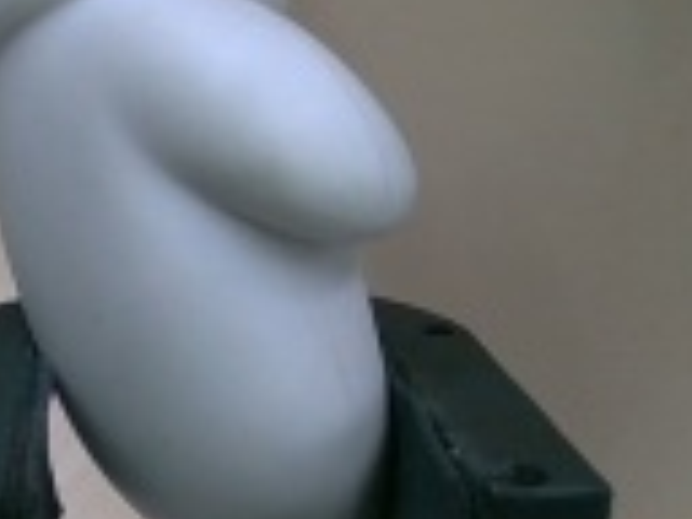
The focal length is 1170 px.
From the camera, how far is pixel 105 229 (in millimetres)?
90

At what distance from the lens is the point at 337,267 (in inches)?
3.73

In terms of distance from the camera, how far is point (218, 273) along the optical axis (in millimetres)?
90

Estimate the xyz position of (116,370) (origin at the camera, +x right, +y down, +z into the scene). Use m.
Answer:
(-0.018, 0.009, 0.091)

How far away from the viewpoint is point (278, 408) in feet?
0.296

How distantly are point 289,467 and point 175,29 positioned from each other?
0.035m

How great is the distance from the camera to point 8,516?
2.85 inches

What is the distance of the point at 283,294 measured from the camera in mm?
91

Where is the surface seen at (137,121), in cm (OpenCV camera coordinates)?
(-1.6, -1.1, 8.9)

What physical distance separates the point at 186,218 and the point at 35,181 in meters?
0.013

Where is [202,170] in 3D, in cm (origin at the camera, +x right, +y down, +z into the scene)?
(-1.1, -0.7, 8.9)

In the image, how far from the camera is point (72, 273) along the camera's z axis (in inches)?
3.59

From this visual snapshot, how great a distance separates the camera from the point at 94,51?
3.54 inches

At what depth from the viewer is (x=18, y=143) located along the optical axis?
0.303 ft
